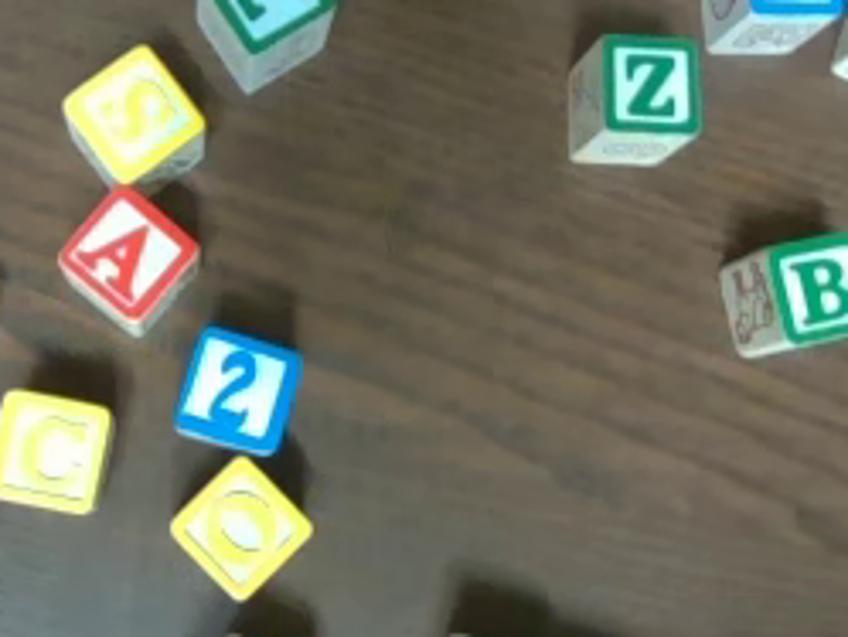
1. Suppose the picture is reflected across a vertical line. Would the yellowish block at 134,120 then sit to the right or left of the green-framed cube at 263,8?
right
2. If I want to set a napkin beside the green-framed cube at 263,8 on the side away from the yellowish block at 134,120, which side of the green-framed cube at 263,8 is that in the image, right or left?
right
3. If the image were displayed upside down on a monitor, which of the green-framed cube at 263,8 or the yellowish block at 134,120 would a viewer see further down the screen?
the green-framed cube
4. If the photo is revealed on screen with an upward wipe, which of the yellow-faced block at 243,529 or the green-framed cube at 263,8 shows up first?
the yellow-faced block
